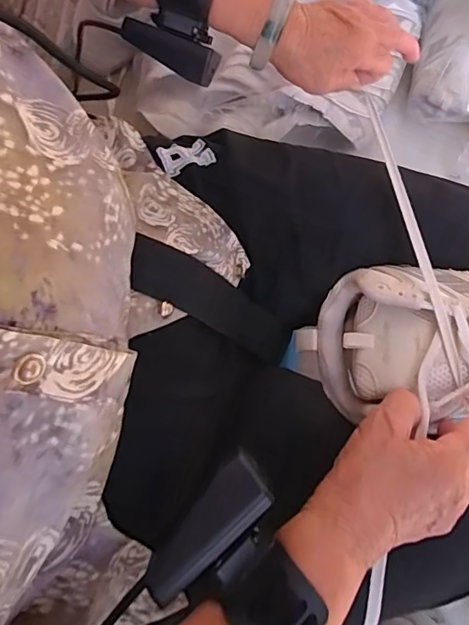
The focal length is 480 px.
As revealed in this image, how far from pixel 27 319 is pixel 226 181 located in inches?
9.19

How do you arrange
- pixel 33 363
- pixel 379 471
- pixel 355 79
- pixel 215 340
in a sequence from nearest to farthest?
pixel 33 363 → pixel 379 471 → pixel 215 340 → pixel 355 79

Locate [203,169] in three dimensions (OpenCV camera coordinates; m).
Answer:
(-0.022, -0.122, 0.388)

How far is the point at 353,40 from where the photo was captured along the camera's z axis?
1.030ft

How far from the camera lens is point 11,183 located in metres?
0.18

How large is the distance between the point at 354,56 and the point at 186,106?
444mm

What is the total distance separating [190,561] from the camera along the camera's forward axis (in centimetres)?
28.3

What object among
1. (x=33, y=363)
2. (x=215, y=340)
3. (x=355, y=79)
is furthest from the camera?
(x=355, y=79)

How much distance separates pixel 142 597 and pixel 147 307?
0.18m

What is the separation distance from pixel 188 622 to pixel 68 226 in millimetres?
198

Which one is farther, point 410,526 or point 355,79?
point 355,79

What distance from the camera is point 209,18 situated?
1.015ft

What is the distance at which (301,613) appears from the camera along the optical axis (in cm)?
25.5

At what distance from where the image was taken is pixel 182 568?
283 mm

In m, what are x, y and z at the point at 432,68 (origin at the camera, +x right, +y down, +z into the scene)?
(0.334, -0.413, 0.696)

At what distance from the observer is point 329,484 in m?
0.29

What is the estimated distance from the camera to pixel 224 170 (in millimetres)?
389

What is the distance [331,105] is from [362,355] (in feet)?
1.44

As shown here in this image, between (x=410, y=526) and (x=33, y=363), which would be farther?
(x=410, y=526)

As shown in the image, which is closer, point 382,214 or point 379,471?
point 379,471

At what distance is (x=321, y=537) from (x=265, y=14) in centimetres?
32.0

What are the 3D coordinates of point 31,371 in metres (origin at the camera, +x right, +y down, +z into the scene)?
(-0.065, 0.014, 0.190)

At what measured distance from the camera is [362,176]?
398mm
